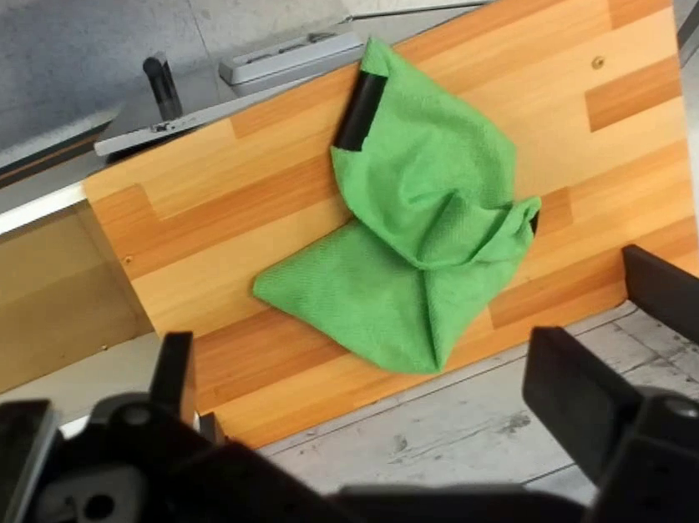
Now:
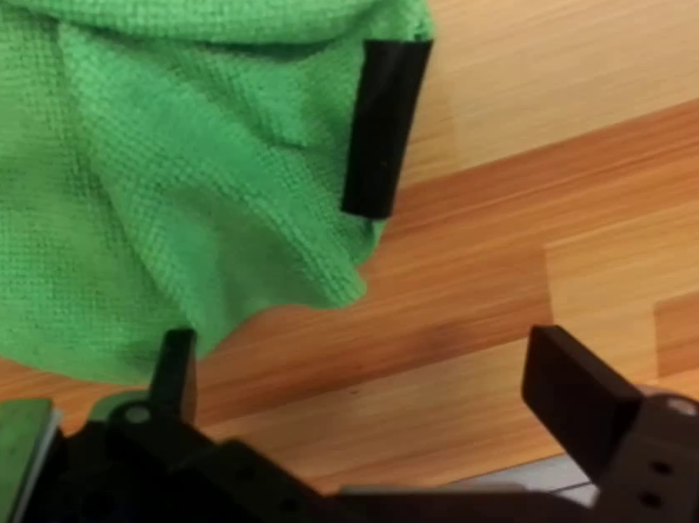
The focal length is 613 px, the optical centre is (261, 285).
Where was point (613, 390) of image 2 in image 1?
on the gripper
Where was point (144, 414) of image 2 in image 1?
on the gripper
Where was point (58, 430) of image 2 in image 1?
on the gripper
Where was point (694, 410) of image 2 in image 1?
on the gripper
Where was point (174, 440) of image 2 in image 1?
on the gripper
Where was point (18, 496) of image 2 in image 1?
on the gripper
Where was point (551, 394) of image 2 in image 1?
on the gripper
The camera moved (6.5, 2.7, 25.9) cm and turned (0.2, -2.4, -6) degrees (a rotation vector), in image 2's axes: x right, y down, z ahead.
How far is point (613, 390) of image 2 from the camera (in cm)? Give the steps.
In image 1: it moves with the camera, so can't triangulate
Depth by eye ≈ 12.6 cm
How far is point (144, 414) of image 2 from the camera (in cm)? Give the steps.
In image 1: it moves with the camera, so can't triangulate
Depth by eye ≈ 11.4 cm
